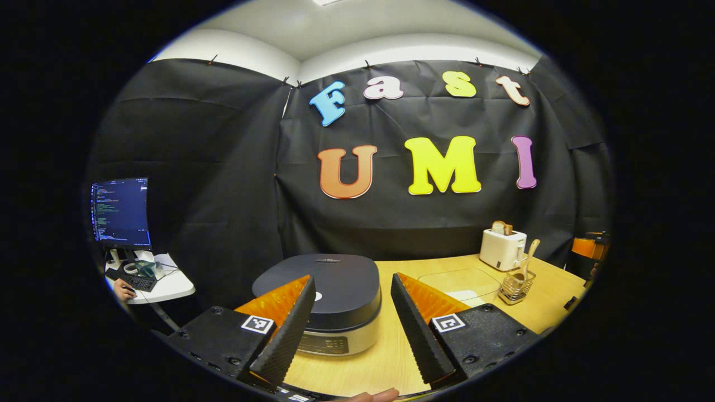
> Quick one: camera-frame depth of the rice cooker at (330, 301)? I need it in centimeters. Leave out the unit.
20.3
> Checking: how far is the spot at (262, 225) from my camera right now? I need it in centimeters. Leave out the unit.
87.5
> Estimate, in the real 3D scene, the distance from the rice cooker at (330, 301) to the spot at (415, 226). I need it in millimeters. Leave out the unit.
627
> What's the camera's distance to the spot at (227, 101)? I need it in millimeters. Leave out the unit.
614
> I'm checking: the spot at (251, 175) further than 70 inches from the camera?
nope
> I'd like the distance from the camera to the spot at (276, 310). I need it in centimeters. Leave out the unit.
8.0
